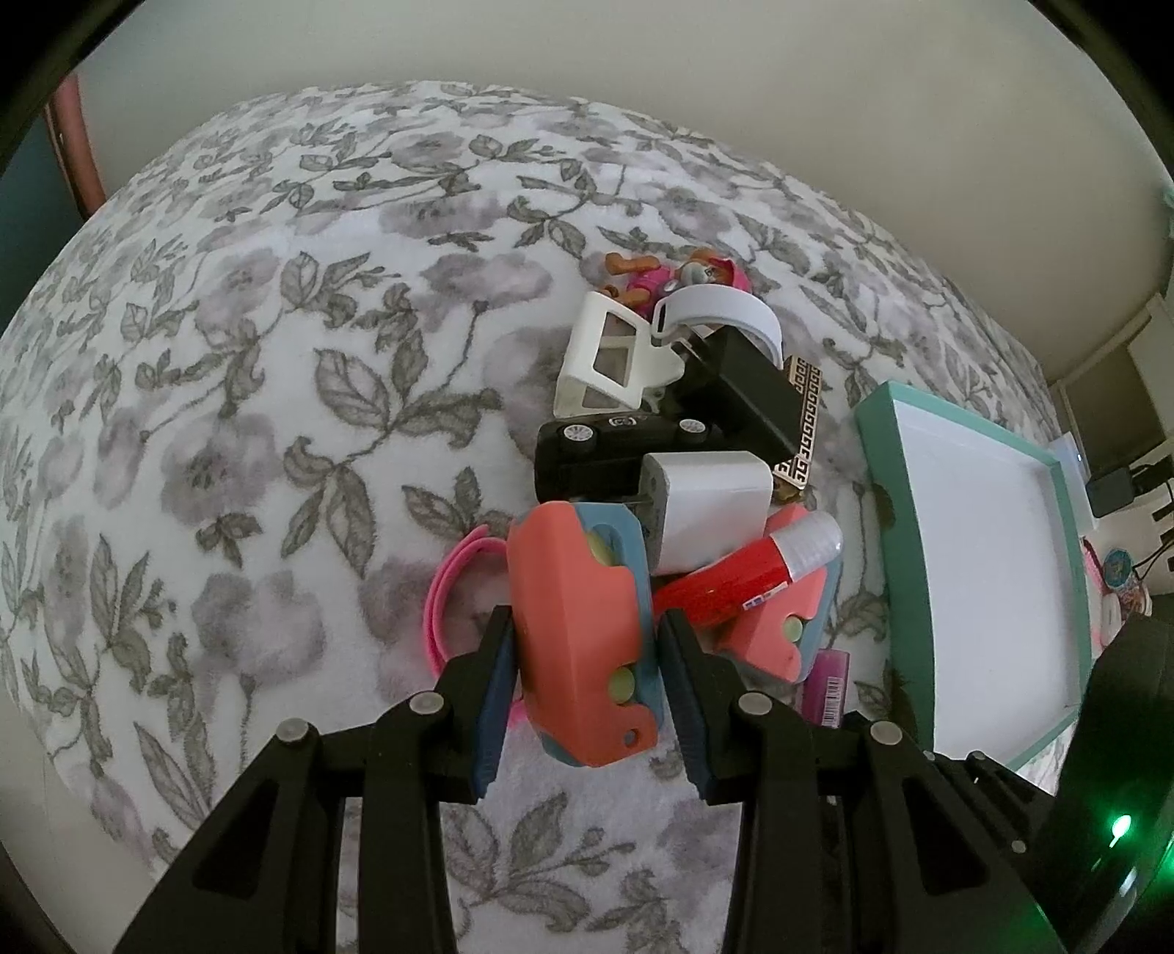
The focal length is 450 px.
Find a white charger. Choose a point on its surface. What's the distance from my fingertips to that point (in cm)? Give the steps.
Where the fingertips would meet: pixel (584, 621), depth ~ 13.1 cm
White charger: pixel (703, 501), depth ~ 14.6 cm
Ahead = object depth - fingertip depth = 14.6 - 13.1 = 1.5 cm
Right of the fingertips ~ 3.9 cm
Down from the fingertips ~ -3.6 cm
Total distance = sqrt(ahead**2 + right**2 + down**2) = sqrt(1.5**2 + 3.9**2 + (-3.6)**2) = 5.5 cm
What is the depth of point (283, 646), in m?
0.14
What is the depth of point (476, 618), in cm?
15.4
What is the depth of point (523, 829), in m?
0.13
